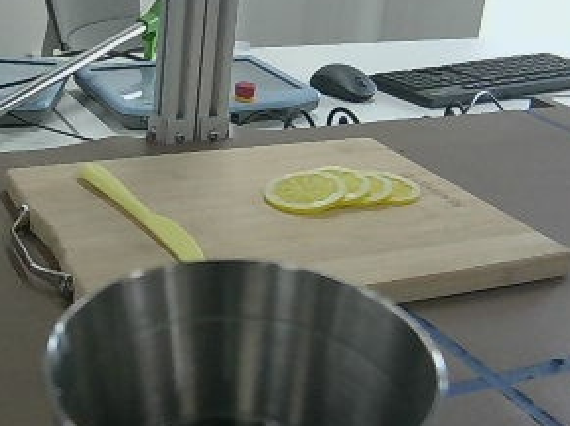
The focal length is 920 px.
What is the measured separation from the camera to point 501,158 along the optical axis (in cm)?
86.4

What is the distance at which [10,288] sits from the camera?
0.540 meters

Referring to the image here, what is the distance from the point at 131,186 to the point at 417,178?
227 mm

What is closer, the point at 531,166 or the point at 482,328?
the point at 482,328

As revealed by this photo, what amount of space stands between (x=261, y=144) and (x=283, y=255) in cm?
23.7

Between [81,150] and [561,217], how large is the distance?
383 millimetres

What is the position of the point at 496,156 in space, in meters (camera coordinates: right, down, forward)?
(0.190, -0.052, 0.868)

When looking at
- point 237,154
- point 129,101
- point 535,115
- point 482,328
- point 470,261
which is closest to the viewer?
point 482,328

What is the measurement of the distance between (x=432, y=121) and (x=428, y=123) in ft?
0.037

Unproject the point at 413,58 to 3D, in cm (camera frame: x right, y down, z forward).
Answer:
(22.5, -27.6, 166.0)

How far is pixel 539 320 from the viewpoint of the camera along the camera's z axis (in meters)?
0.586

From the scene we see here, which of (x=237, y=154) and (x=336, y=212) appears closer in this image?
(x=336, y=212)

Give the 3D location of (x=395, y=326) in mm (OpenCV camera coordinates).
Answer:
(24, 25, 211)

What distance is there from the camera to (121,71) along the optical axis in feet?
4.228

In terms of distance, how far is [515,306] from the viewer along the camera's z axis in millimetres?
598

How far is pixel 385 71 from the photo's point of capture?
153.5 cm

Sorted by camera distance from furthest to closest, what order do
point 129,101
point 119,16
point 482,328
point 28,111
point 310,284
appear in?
1. point 119,16
2. point 129,101
3. point 28,111
4. point 482,328
5. point 310,284

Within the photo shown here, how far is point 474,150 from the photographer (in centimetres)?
88.0

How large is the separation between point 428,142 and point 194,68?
0.812ft

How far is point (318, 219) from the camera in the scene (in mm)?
640

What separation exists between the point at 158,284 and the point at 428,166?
62.8 centimetres

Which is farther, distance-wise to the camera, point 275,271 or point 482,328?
point 482,328

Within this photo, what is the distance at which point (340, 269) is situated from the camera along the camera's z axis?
0.575 m
